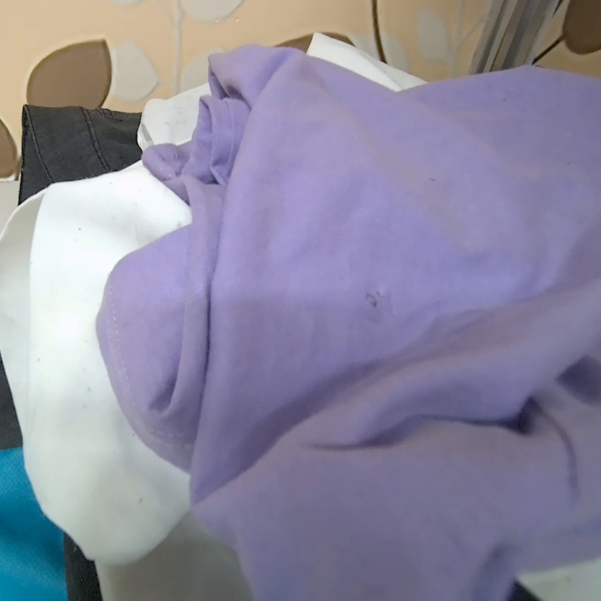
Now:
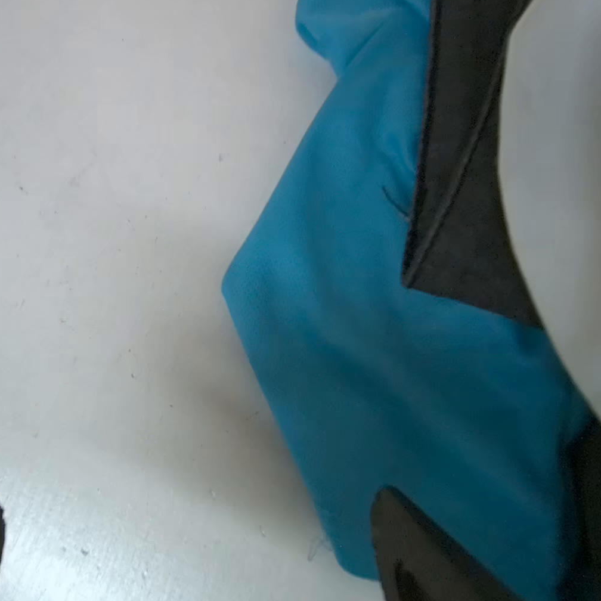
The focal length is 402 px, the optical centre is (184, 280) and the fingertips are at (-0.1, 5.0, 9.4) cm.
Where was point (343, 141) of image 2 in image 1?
out of view
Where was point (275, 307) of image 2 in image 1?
out of view
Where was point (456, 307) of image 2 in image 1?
[10, 455]
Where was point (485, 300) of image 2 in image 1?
[5, 437]
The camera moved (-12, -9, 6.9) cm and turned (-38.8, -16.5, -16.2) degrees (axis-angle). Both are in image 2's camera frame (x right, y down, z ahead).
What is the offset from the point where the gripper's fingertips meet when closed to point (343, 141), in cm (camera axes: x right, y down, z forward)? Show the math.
Same point in image 1: out of view, so can't triangulate
Estimated depth ~ 16.0 cm
Right of the camera ~ 6.3 cm
Down from the camera ~ -5.2 cm
From the fingertips = (right, down, depth) - fingertips = (6.3, -5.2, 16.0) - (-0.1, 5.0, 9.4) = (6.4, -10.2, 6.6) cm
Would the fingertips close on that exact spot? no
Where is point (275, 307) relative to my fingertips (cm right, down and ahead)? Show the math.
Same point in image 1: out of view, so can't triangulate
Estimated depth ~ 15.7 cm
Right of the camera = (x - centre x) * depth / focal length = (275 - 184) * 15.7 / 402 = 3.6 cm
Down from the camera = (y - centre y) * depth / focal length = (307 - 280) * 15.7 / 402 = 1.1 cm
From the fingertips = (right, down, depth) - fingertips = (3.6, 1.1, 15.7) - (-0.1, 5.0, 9.4) = (3.7, -3.9, 6.3) cm
Would the fingertips close on that exact spot? no
